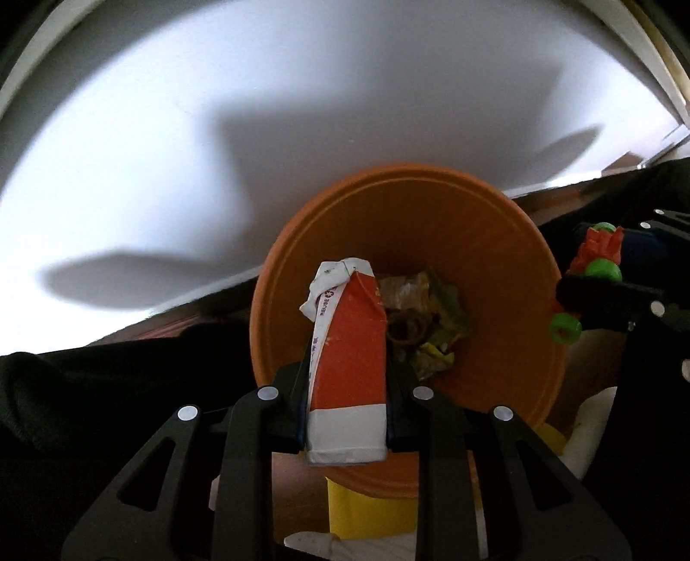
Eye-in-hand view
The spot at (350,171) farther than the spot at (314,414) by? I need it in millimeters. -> 112 millimetres.
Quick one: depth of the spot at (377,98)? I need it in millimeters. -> 116 millimetres.
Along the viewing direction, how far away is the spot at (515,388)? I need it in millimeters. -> 186 millimetres.
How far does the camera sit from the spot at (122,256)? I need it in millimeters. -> 152 millimetres.
